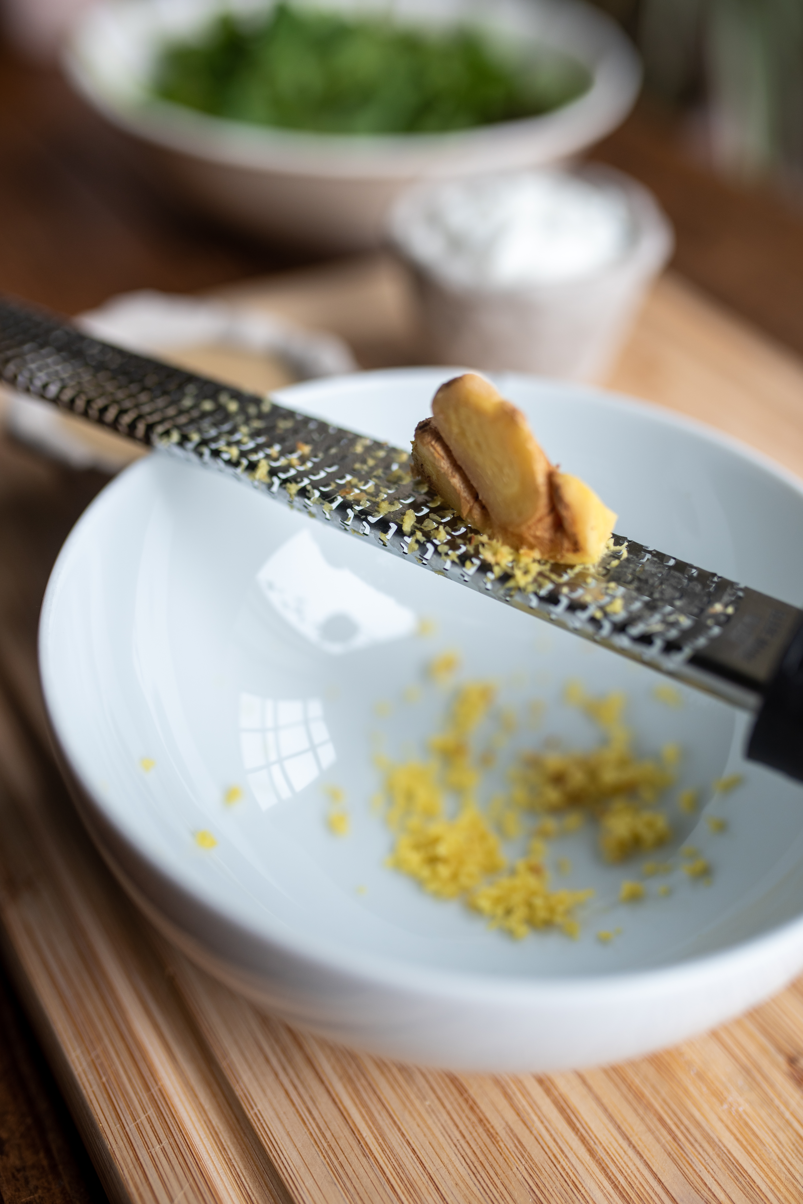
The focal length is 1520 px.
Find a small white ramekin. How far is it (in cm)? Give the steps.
Position in the image: (539, 310)
Endpoints: (421, 319), (664, 266)
Size in pixels = sqrt((664 - 421)^2 + (319 - 266)^2) = 249 px
Actual size ≈ 6.7 cm
Depth = focal length * actual size / size in pixels = 1520 * 6.7 / 249 = 40.9 cm
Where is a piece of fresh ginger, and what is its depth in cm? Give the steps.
Position in the image: (506, 476)
Endpoints: (434, 411), (597, 558)
Size in pixels = sqrt((597 - 434)^2 + (558 - 411)^2) = 219 px
Actual size ≈ 4.0 cm
Depth = focal length * actual size / size in pixels = 1520 * 4.0 / 219 = 27.8 cm
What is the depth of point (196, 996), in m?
0.286
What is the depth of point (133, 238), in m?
0.508
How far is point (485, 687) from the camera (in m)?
0.342
